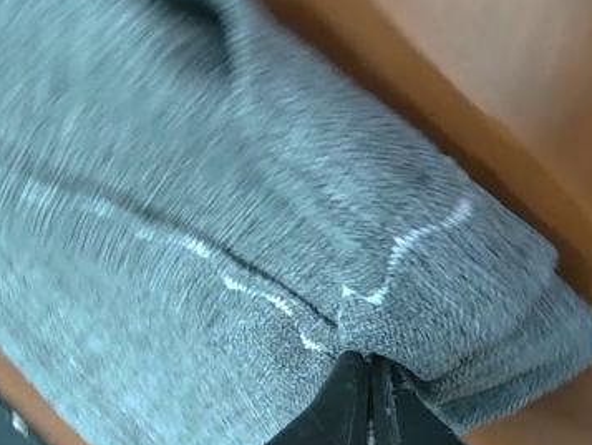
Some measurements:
distance from camera to the spot at pixel 294,243 ... 143 mm
range to the layered cloth at 169,210 ... 159 mm
measured depth of the spot at pixel 141,140 ... 154 mm
the spot at pixel 184,173 camera depth ... 152 mm
camera range to the spot at pixel 189,346 ... 174 mm
the spot at pixel 35,284 behind the spot at pixel 427,113 (depth) ... 75 mm
the spot at pixel 291,437 distance from viewpoint ... 92 mm
direct distance the spot at pixel 291,437–the layered cloth at 169,210 ... 80 mm
